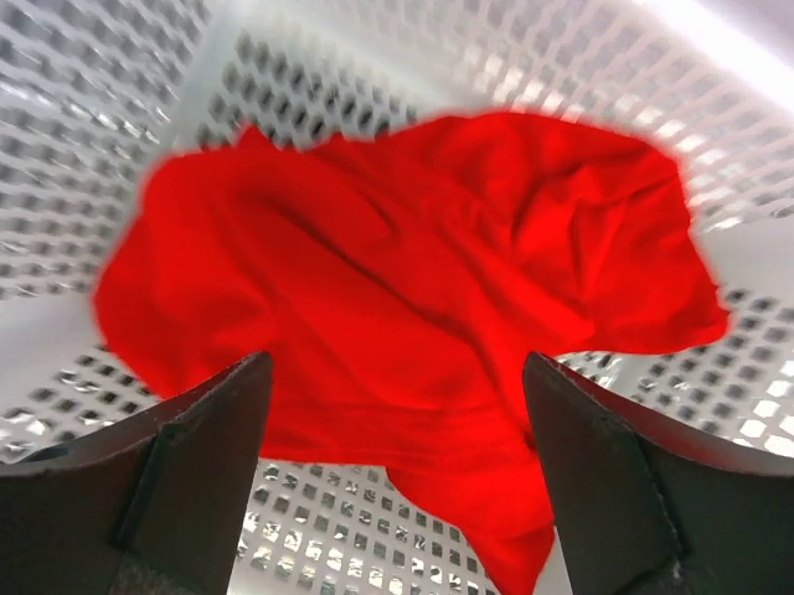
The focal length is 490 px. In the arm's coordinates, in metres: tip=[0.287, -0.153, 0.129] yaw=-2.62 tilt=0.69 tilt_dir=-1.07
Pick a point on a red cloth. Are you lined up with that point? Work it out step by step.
Red cloth: pixel (401, 265)
Going straight down, the gripper lands at: (396, 312)
Offset right in the picture: about 0.003 m
Offset up in the picture: about 0.021 m
Picture right, in the arm's axes = (cos(yaw), sin(yaw)) = (cos(-2.62), sin(-2.62)) = (-0.867, -0.498)
Picture up, in the arm's axes = (-sin(yaw), cos(yaw)) = (0.498, -0.867)
Move = offset right * picture right + offset up * picture up = 0.003 * (-0.867, -0.498) + 0.021 * (0.498, -0.867) = (0.008, -0.020) m
Target = tip + move = (0.287, -0.153) + (0.008, -0.020) = (0.295, -0.173) m
Distance to move = sqrt(0.008^2 + (-0.020)^2) = 0.022 m
Lined up (within 0.02 m)? 0.022 >= 0.02, so no
